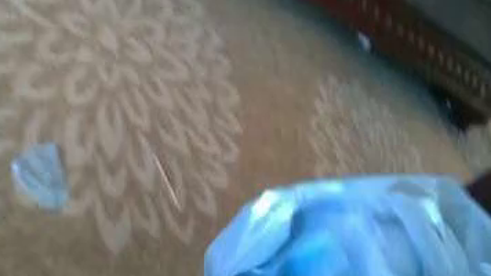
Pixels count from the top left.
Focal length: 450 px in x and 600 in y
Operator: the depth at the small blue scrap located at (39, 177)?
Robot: I'd estimate 0.456 m.
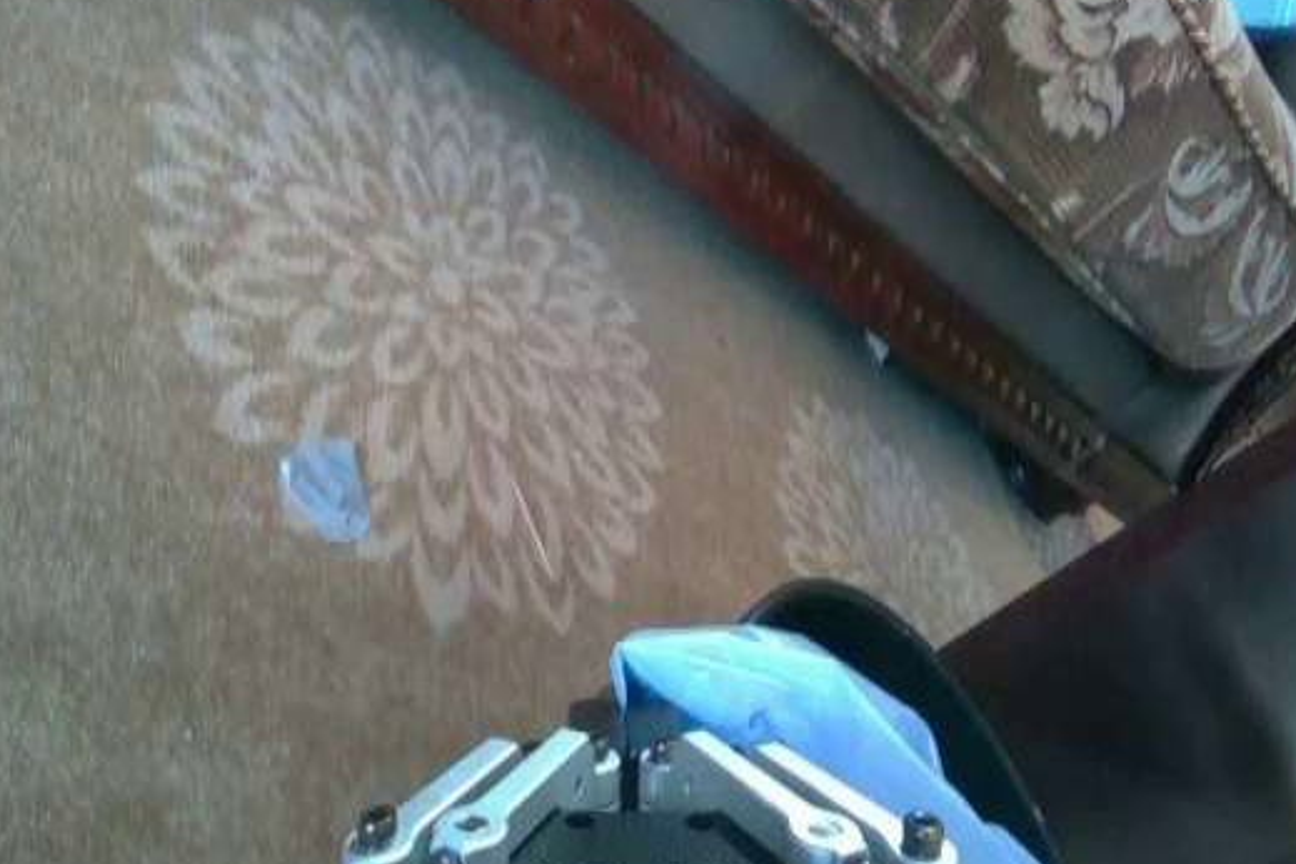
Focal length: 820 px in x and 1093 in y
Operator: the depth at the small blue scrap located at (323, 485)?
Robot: I'd estimate 0.497 m.
